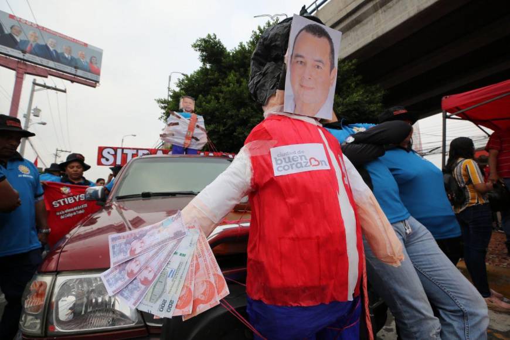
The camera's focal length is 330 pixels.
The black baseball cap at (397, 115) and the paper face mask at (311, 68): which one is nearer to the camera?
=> the paper face mask
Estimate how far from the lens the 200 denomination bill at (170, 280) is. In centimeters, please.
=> 81.8cm
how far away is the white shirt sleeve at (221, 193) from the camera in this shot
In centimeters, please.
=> 91.5cm
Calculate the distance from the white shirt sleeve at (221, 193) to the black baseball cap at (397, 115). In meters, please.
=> 1.106m
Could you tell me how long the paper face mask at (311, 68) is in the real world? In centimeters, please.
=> 29.9cm
